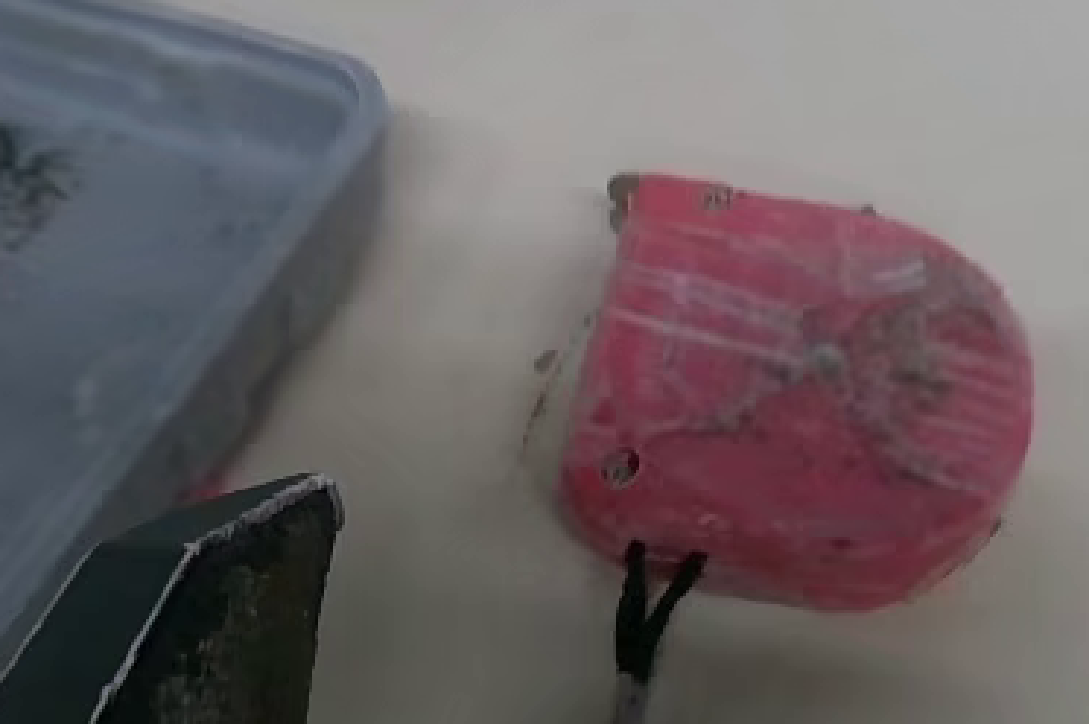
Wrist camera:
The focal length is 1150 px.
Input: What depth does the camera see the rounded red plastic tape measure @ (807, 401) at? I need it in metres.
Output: The range from the camera to the rounded red plastic tape measure @ (807, 401) is 0.146 metres.
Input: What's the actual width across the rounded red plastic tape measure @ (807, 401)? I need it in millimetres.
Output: The true width of the rounded red plastic tape measure @ (807, 401) is 58 millimetres.
